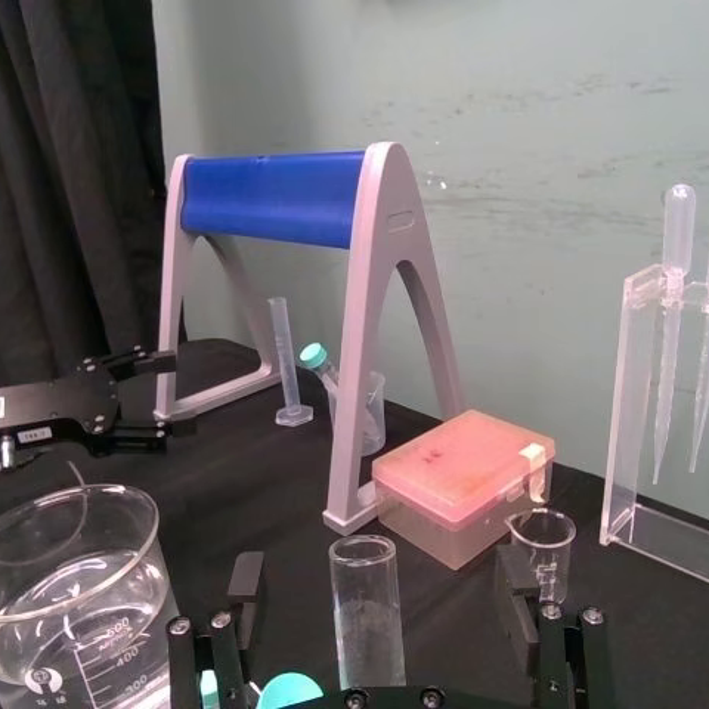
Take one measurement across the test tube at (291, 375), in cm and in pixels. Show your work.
Actual size ≈ 11.1 cm
Edges: (289, 321), (294, 426)
Size in pixels = √((294 - 289)² + (426 - 321)²) = 105 px
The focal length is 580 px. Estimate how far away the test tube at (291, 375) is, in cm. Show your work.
Distance from the camera = focal length × actual size / size in pixels = 580 × 11.1 / 105 = 61.3 cm
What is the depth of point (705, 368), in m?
0.345
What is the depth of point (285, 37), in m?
0.969
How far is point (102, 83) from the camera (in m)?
0.873
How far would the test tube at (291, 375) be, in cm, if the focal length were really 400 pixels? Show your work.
Distance from the camera = focal length × actual size / size in pixels = 400 × 11.1 / 105 = 42.3 cm
